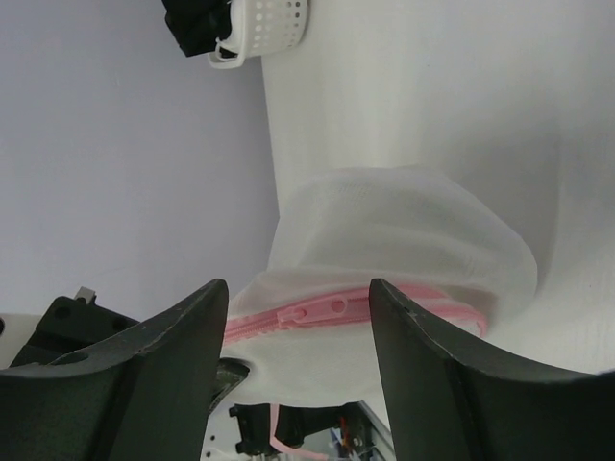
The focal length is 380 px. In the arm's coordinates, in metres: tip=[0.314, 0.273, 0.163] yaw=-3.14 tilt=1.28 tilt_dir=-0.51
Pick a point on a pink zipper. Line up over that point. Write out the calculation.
Pink zipper: pixel (344, 307)
Spot straight below the gripper: (338, 277)
Gap right in the image ≈ 0.010 m
Gap up in the image ≈ -0.008 m
Image right, in the arm's axes = (cos(yaw), sin(yaw)) = (cos(-3.14), sin(-3.14)) = (-1.000, -0.002)
Image up, in the arm's axes = (-sin(yaw), cos(yaw)) = (0.002, -1.000)
Move = gap right × image right + gap up × image up = 0.010 × (-1.000, -0.002) + (-0.008) × (0.002, -1.000) = (-0.010, 0.008) m
Goal = tip + move = (0.314, 0.273) + (-0.010, 0.008) = (0.304, 0.281) m
Length of the move = √((-0.010)² + 0.008²) = 0.013 m
Lined up before moving (within 0.02 m)? 0.013 < 0.02, so yes
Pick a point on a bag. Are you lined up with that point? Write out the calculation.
Bag: pixel (405, 226)
Spot straight below the gripper: (338, 277)
Gap right in the image ≈ -0.015 m (measured parallel to the ground, though from here the point appears right of the landing spot)
Gap up in the image ≈ 0.012 m
Image right, in the arm's axes = (cos(yaw), sin(yaw)) = (cos(-3.14), sin(-3.14)) = (-1.000, -0.002)
Image up, in the arm's axes = (-sin(yaw), cos(yaw)) = (0.002, -1.000)
Move = gap right × image right + gap up × image up = -0.015 × (-1.000, -0.002) + 0.012 × (0.002, -1.000) = (0.015, -0.012) m
Goal = tip + move = (0.314, 0.273) + (0.015, -0.012) = (0.329, 0.261) m
Length of the move = √(0.015² + (-0.012)²) = 0.019 m
Lined up (within 0.02 m)? 0.019 < 0.02, so yes
